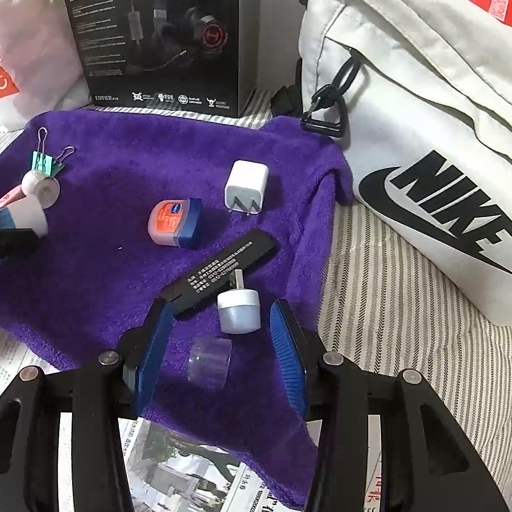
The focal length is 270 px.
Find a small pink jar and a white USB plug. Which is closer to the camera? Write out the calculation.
Small pink jar: at (174, 220), depth: about 17.6 cm
White USB plug: at (236, 306), depth: about 14.3 cm
Comparison: 14.3 < 17.6
Closer: white USB plug
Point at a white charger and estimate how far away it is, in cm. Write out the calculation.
Position in the image: (245, 192)
Opposite edges: (241, 211), (250, 162)
Apparent size = sqrt((250 - 241)^2 + (211 - 162)^2) = 50 px
Actual size: about 3.8 cm
Depth = focal length * actual size / apparent size = 270 * 3.8 / 50 = 20.5 cm
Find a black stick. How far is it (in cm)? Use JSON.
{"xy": [223, 270], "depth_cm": 16.6}
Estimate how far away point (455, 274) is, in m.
0.152
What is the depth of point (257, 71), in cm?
31.8
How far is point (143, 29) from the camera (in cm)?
21.9
